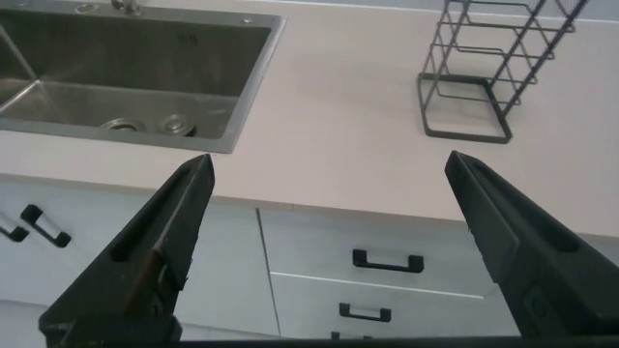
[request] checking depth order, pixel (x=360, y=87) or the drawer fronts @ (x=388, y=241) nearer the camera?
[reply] The drawer fronts @ (x=388, y=241)
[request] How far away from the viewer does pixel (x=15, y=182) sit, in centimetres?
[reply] 36.4 cm
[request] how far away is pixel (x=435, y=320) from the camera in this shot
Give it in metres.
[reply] 0.649 m
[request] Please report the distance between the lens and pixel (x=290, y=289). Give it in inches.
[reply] 22.8 in
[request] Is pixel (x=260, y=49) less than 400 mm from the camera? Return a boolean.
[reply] False
